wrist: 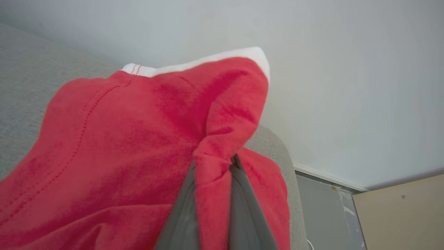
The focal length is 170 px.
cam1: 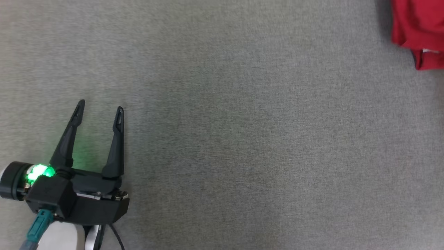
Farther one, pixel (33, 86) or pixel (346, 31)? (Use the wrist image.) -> Pixel (346, 31).
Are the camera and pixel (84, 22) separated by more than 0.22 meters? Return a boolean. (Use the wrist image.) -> True
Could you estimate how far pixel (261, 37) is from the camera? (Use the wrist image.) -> 0.30 meters.
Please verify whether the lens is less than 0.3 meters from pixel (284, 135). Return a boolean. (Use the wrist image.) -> False
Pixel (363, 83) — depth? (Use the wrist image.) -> 0.34 meters.
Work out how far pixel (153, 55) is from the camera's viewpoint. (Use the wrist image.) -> 0.34 meters.
